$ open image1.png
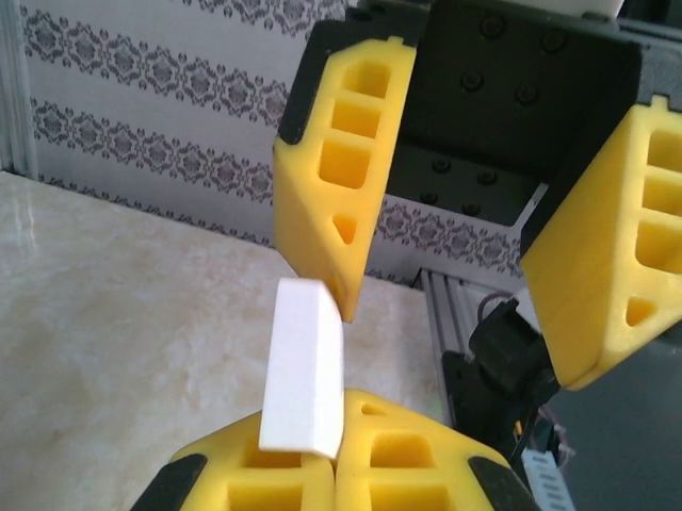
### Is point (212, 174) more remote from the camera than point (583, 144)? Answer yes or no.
yes

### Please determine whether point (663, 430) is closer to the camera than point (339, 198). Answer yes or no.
no

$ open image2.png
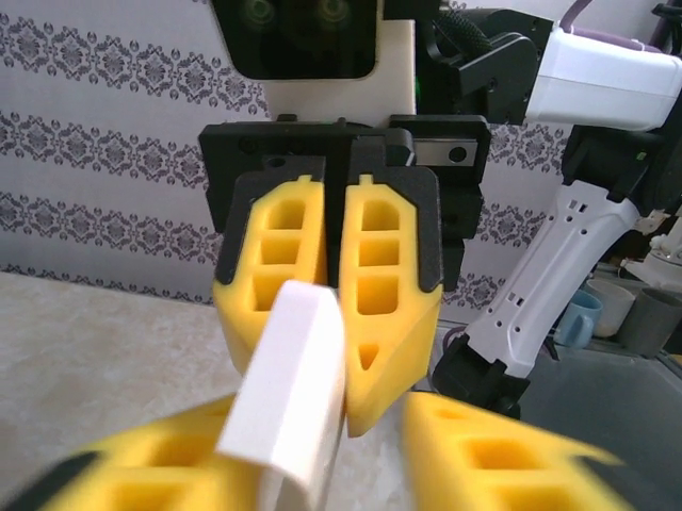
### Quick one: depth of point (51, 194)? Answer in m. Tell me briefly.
About 0.687 m from the camera.

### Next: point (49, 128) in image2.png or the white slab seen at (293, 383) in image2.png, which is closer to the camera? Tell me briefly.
the white slab seen at (293, 383) in image2.png

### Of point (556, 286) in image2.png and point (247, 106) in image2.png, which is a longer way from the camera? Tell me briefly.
Point (247, 106) in image2.png lies farther out.

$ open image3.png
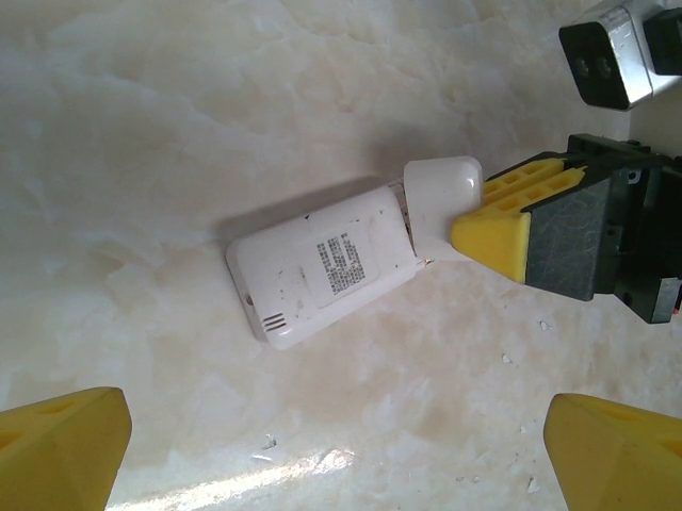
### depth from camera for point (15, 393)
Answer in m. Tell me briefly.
Point (15, 393) sits about 0.148 m away.

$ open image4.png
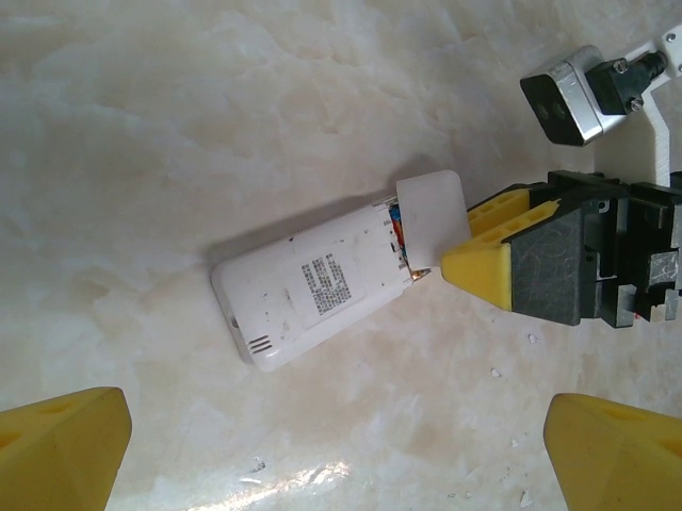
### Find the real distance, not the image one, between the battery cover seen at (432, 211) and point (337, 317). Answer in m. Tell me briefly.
I'd say 0.081 m.

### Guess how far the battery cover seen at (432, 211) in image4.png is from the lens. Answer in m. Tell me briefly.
0.232 m, roughly.

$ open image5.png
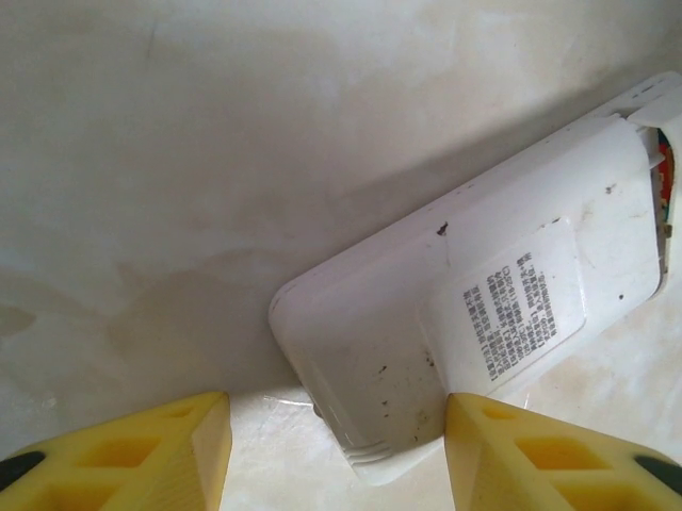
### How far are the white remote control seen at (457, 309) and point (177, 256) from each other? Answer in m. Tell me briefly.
0.058 m

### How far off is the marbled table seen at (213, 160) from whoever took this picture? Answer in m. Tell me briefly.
Looks like 0.080 m.

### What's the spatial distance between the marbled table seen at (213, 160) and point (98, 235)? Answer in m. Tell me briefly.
It comes to 0.025 m.

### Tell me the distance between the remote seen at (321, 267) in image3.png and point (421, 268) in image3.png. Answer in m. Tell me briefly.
It's about 0.069 m.

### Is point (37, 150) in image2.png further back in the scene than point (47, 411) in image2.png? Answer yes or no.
yes

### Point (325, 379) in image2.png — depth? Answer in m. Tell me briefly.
Around 0.072 m.

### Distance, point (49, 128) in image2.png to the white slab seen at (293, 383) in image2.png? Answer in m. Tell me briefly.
Looks like 0.759 m.

